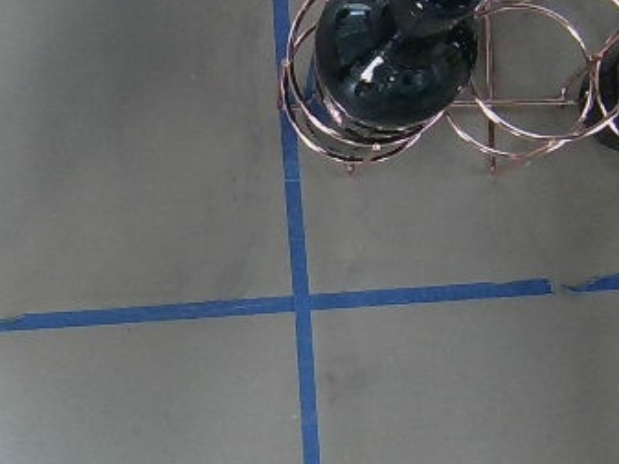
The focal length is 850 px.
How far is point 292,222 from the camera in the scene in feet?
1.73

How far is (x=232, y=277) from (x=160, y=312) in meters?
0.05

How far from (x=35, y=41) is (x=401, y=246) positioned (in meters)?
0.26

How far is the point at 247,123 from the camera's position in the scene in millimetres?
532

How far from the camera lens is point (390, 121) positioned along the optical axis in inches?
14.96

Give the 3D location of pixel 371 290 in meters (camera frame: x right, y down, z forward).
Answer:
(0.038, 0.037, 0.528)

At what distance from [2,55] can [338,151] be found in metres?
0.22

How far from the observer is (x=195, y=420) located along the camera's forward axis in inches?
20.30

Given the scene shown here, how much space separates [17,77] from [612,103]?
0.35 metres

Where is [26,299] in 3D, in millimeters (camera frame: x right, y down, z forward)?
(-176, 42, 515)

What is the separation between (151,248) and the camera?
1.713 ft

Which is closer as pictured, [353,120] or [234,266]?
[353,120]

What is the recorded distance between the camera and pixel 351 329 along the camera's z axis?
52.6 cm

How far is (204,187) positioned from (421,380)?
0.18 metres

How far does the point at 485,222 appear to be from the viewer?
0.54 meters

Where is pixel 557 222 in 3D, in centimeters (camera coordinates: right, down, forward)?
(15.2, -0.5, 53.8)

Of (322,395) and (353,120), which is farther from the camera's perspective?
(322,395)

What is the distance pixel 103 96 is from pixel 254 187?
0.11 metres

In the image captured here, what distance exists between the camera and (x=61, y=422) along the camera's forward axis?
511mm

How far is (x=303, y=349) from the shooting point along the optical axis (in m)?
0.52
